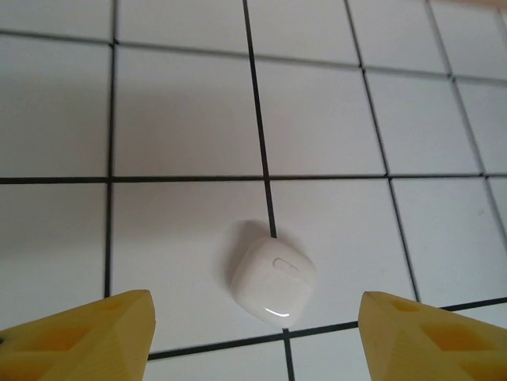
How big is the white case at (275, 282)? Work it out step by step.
Real size ≈ 4.5 cm
Edges: (240, 261), (307, 301)
Apparent size = √((307 - 240)² + (301 - 261)²) = 78 px
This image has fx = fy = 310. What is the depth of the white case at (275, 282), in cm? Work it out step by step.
Depth = focal length × real size / apparent size = 310 × 4.5 / 78 = 17.9 cm
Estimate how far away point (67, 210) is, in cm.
17.7
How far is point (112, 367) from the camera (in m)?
0.07
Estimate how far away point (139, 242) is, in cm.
18.2
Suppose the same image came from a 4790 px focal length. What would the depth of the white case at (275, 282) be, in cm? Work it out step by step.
Depth = focal length × real size / apparent size = 4790 × 4.5 / 78 = 276.3 cm
